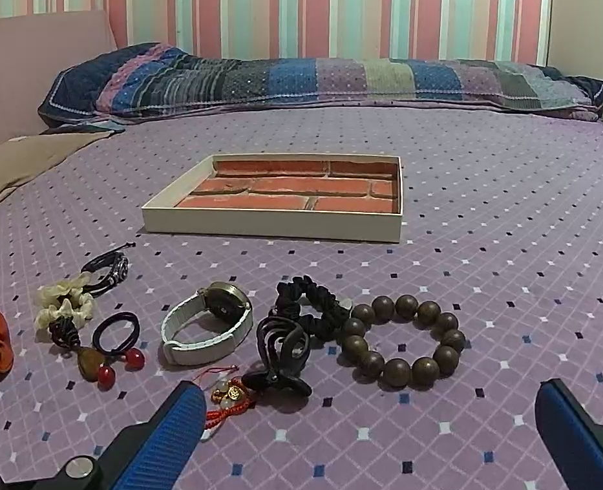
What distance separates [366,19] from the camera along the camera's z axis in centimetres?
169.2

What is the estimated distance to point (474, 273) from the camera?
377 mm

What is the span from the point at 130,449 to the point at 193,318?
0.278 metres

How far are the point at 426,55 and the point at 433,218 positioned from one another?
1586mm

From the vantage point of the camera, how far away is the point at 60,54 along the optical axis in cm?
137.3

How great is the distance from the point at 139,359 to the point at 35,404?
0.110m

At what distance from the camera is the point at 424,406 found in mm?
244

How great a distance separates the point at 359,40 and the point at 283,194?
150.0 cm

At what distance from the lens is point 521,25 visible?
1575mm

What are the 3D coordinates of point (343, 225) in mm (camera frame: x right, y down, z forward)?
(47, -22, 449)

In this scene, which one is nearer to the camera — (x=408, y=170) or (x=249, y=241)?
(x=249, y=241)

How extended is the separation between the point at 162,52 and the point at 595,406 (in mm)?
2014

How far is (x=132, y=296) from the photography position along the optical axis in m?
0.379

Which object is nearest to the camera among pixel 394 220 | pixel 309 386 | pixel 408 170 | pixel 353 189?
pixel 309 386

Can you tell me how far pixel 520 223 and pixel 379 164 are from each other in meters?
0.255

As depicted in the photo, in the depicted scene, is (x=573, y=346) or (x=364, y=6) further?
(x=364, y=6)

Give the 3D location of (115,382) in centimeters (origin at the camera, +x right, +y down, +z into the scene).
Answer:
(-15.4, 10.6, 28.5)

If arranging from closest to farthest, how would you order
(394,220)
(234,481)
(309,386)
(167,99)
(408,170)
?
(234,481)
(309,386)
(394,220)
(408,170)
(167,99)

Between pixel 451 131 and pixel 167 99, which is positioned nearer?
pixel 451 131

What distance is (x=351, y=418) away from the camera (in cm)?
24.3

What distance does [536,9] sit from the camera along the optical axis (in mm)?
1517

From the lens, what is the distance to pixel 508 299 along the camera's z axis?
0.335 metres

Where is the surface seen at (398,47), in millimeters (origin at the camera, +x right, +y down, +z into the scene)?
(436, -971, 1739)
